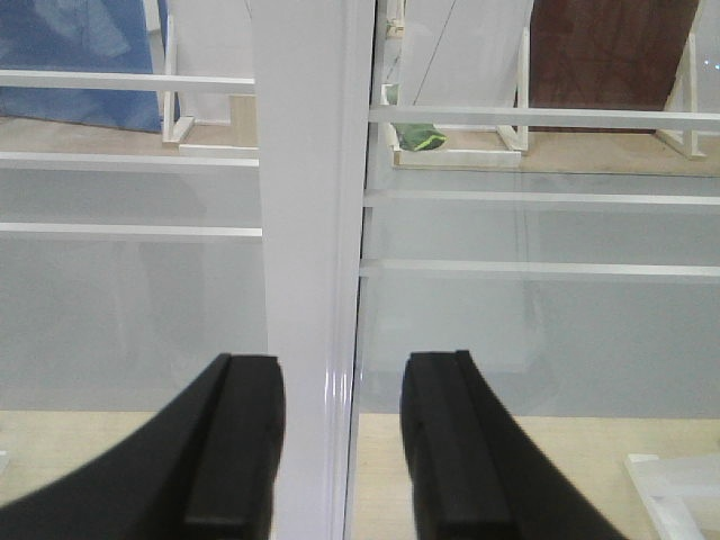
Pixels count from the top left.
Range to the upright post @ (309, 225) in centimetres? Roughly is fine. Its depth is about 45 cm.
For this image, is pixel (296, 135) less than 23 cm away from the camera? No.
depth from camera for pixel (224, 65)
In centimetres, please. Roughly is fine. Roughly 41 cm.
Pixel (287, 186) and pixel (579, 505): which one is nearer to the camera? Pixel (579, 505) is closest.
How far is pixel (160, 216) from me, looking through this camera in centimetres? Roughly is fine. I'd say 49 cm.
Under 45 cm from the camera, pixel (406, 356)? No.
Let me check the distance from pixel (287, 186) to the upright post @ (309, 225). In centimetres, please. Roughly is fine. It's about 4 cm.
